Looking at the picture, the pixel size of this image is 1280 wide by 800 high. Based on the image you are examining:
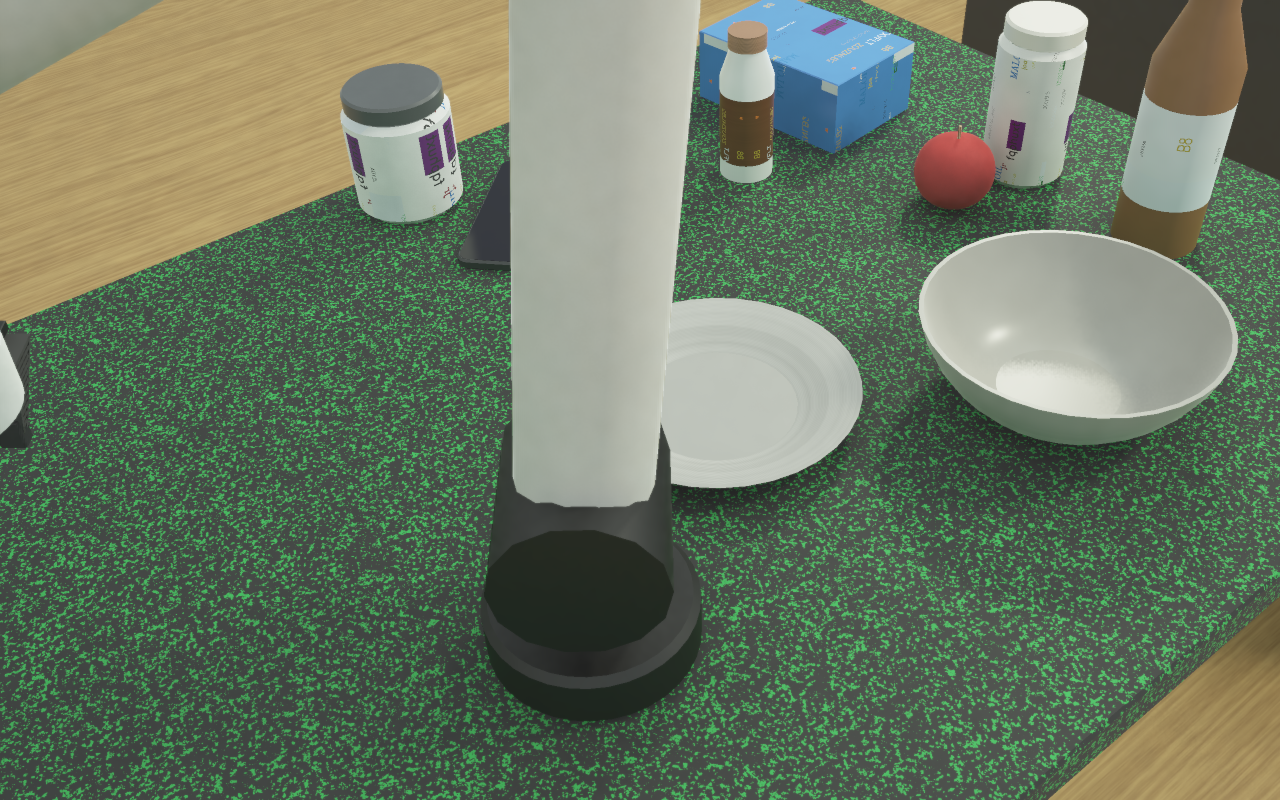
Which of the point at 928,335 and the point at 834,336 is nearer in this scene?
the point at 928,335

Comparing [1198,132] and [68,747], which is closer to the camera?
[68,747]

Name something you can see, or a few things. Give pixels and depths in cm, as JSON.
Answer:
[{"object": "bowl", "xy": [1075, 334], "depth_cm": 84.2}, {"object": "jar", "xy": [1035, 92], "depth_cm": 93.2}]

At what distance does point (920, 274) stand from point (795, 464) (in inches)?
9.31

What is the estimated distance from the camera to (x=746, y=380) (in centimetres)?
82.9

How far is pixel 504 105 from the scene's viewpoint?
240.7 centimetres

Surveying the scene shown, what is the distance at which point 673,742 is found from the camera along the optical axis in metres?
0.631

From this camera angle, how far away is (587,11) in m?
0.417

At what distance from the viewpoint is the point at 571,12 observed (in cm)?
41.9

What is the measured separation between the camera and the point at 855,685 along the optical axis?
65.2 cm

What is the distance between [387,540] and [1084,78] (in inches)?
38.30

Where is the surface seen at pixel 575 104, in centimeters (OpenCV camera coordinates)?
(-2.2, -10.2, 44.0)

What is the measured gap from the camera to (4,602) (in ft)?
2.362

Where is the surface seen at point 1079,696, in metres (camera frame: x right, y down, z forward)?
(0.221, 0.149, 0.641)

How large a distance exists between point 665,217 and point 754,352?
369mm

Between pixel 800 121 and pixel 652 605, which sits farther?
pixel 800 121

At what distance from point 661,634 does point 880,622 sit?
0.126 meters

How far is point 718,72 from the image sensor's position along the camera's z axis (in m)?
1.094
